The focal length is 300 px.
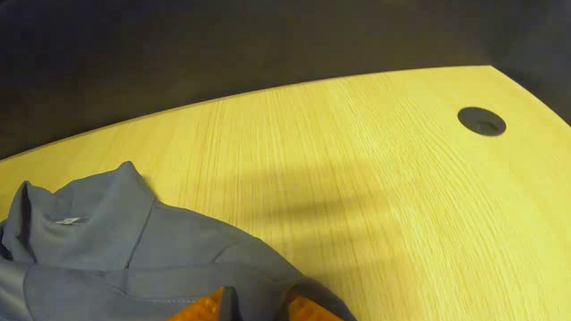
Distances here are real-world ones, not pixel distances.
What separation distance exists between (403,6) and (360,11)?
5.6 cm

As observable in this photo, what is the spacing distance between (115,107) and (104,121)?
3.6 centimetres

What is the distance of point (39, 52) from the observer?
0.22 metres

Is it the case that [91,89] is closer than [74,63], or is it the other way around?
[74,63]

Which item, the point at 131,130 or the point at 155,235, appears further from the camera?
the point at 131,130

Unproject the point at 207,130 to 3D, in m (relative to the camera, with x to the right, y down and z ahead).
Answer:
(-0.087, -0.038, 0.314)

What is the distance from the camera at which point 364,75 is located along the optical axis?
359mm

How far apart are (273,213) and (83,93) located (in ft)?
1.00

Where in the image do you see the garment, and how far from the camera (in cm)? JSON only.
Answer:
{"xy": [99, 262], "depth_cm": 18.1}

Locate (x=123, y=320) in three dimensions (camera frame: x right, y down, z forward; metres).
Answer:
(-0.101, 0.118, 0.137)

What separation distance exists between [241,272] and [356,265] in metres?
0.07

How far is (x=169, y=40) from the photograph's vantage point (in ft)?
0.86

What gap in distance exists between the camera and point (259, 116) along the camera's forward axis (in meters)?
0.32

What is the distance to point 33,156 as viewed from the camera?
1.148 feet

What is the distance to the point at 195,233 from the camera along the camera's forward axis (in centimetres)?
19.8

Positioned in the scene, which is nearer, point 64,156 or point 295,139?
point 295,139

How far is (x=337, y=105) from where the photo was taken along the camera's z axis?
1.051 ft

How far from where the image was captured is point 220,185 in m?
0.25
